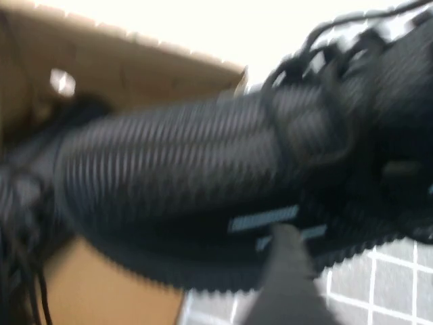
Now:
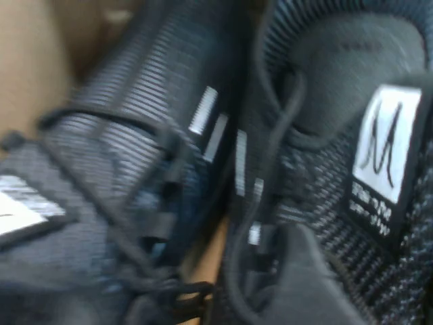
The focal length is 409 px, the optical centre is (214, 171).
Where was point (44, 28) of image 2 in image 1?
out of view
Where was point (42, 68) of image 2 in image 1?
out of view
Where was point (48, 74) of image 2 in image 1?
out of view
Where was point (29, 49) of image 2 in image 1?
out of view
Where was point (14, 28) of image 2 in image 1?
out of view
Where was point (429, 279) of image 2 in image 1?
on the gripper
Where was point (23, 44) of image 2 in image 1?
out of view
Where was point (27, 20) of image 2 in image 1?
out of view
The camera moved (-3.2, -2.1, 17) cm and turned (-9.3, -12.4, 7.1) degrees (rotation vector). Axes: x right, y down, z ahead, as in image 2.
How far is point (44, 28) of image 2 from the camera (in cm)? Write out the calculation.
Same point in image 1: out of view, so can't triangulate
Depth by eye ≈ 21.2 cm
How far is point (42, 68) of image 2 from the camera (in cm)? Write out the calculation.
Same point in image 1: out of view, so can't triangulate
Depth by eye ≈ 21.5 cm
